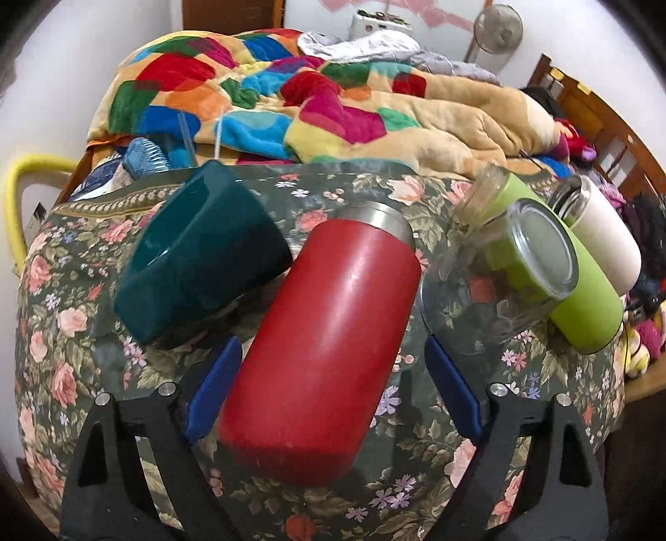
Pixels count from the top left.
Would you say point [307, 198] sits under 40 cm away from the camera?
Yes.
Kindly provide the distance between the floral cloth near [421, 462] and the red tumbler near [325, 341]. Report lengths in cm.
10.9
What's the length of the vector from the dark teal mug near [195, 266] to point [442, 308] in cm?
13.0
